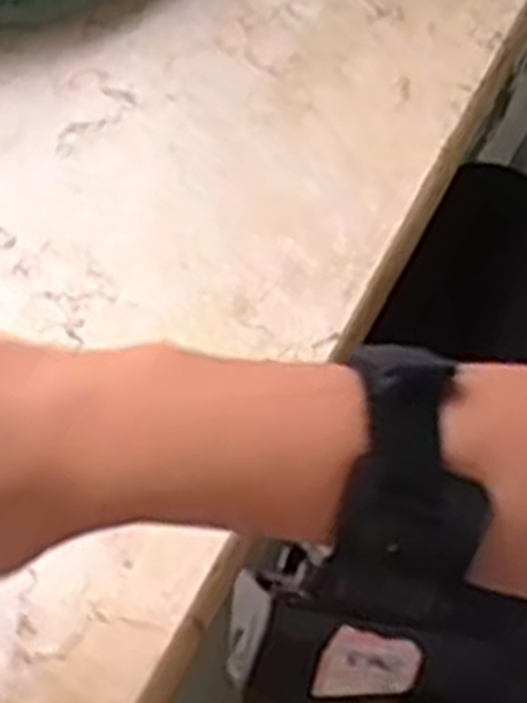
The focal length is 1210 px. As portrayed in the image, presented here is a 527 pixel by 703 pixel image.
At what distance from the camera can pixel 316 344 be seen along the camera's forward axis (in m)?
0.471

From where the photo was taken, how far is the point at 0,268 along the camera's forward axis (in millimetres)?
486

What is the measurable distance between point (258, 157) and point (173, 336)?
0.301 feet

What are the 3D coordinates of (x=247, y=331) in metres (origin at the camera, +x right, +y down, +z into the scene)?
(-0.006, -0.008, 0.474)

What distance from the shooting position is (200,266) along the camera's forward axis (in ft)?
1.602

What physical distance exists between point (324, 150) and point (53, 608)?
0.730 ft

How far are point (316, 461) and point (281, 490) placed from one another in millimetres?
12

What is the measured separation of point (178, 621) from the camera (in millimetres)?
421

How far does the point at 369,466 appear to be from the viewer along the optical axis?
1.016 ft

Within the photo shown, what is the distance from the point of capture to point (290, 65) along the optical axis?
0.542 m

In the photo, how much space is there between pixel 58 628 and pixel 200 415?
145mm

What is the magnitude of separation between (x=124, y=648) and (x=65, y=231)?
0.560 ft

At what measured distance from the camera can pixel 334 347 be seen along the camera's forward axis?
0.472 meters

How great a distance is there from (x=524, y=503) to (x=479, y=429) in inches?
0.90

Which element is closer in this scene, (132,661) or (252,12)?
(132,661)

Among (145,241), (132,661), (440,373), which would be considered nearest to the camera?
(440,373)

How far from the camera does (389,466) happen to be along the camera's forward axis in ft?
1.020

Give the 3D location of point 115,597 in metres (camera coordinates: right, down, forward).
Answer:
(-0.051, 0.083, 0.423)

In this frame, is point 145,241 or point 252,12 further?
point 252,12

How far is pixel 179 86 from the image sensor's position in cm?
53.1

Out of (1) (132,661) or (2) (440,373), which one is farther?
(1) (132,661)

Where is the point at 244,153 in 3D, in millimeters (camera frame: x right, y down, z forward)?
(-8, -85, 514)

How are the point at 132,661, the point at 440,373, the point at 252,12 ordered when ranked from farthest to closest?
the point at 252,12
the point at 132,661
the point at 440,373
